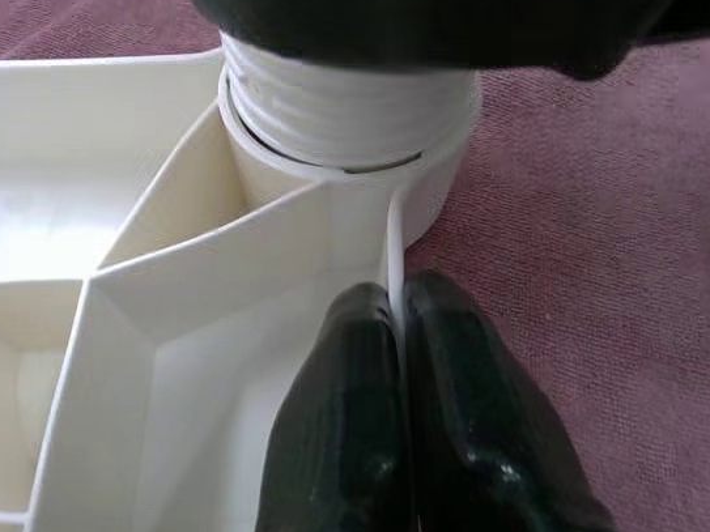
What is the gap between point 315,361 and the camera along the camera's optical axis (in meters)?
0.075

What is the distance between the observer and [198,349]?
0.494 ft

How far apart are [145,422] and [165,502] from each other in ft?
0.068

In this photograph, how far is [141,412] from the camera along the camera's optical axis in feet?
0.459

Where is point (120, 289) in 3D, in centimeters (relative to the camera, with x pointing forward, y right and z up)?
(12.7, -5.6, -0.6)

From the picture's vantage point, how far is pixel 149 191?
5.41 inches

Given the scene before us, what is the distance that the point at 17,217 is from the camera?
0.615 feet

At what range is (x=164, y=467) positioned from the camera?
0.137 metres

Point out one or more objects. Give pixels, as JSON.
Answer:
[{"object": "corner socket", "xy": [429, 181]}]

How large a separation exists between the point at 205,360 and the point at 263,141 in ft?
0.212

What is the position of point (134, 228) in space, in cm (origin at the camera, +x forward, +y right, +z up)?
(13.5, -5.6, 1.0)

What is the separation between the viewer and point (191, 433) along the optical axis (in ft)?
0.463

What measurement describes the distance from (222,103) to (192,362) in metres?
0.071

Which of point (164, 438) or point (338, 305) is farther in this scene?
point (164, 438)

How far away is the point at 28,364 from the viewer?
6.33 inches
